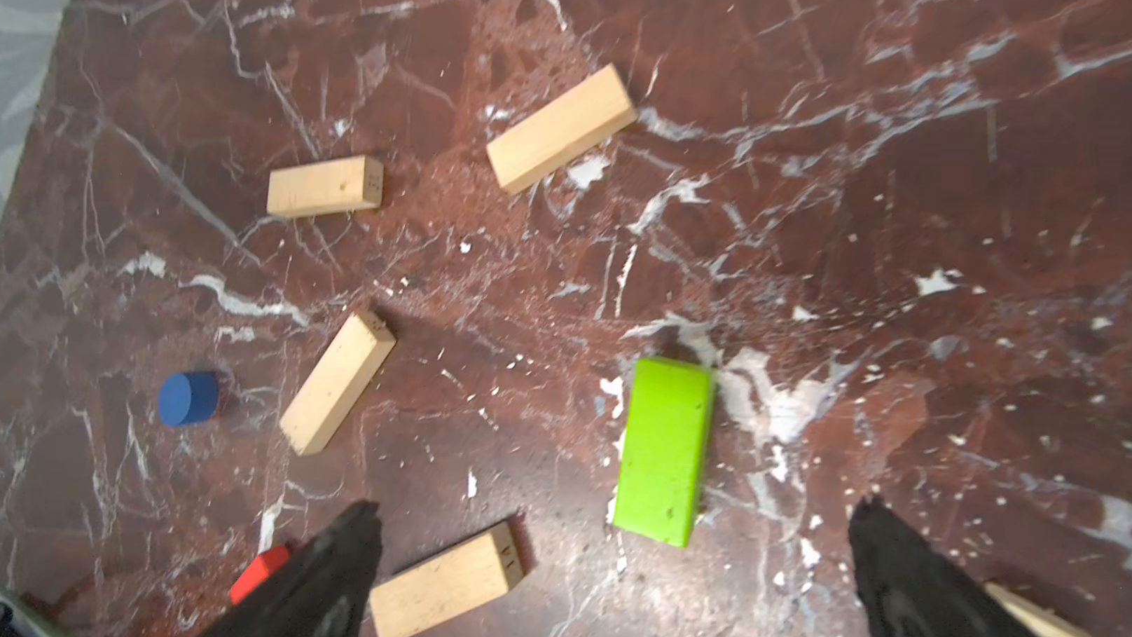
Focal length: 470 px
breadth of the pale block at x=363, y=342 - 3.0 centimetres
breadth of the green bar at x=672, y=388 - 3.1 centimetres
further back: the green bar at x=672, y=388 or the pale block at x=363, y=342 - the pale block
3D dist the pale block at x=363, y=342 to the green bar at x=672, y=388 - 17.1 centimetres
